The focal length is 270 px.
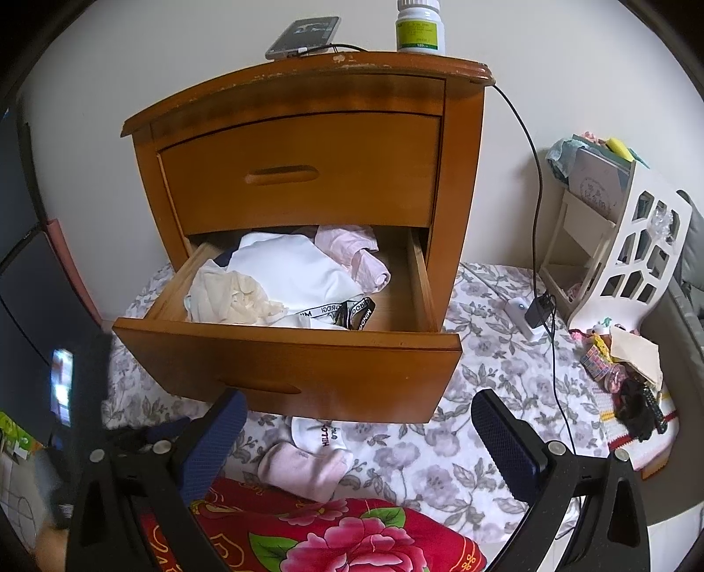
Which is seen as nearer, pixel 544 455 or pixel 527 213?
pixel 544 455

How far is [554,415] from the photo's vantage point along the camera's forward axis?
1.282ft

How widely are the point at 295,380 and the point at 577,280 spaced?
1.00 m

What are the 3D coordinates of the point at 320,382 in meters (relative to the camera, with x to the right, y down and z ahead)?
(-0.034, 0.067, 0.243)

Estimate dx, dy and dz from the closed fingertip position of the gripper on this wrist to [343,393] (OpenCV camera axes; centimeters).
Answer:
(-1.4, 4.4, 12.5)

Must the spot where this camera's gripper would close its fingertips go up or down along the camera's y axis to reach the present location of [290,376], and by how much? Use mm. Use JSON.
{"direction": "down", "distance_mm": 26}

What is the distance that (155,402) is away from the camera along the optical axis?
42.7cm

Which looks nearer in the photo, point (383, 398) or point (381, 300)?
point (383, 398)

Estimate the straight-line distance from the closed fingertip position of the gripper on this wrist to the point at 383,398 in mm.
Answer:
139

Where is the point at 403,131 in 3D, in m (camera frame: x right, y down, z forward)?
(0.052, -0.200, 0.251)

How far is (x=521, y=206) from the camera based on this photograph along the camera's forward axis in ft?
2.05

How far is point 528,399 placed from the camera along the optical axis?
425 mm

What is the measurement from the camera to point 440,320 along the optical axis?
43.4 cm

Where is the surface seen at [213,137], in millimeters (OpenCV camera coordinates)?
(-183, -220, 255)

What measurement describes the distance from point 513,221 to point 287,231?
638 millimetres

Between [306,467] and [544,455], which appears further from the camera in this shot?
[306,467]

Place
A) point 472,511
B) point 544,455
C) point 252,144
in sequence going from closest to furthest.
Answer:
point 544,455 → point 252,144 → point 472,511

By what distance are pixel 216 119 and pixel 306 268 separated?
0.24m

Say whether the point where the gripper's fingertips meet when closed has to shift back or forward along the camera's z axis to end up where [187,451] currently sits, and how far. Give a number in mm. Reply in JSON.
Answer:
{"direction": "back", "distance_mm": 63}

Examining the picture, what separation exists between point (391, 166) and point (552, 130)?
0.60 meters

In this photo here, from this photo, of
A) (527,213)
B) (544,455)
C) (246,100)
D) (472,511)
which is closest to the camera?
(544,455)

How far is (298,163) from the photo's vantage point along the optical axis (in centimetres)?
28.8

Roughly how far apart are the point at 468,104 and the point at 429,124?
54 millimetres

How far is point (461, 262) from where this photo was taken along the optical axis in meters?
0.73

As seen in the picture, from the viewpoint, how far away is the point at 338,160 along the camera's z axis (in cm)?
28.3

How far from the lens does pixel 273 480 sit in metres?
0.31

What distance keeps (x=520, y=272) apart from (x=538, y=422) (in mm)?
482
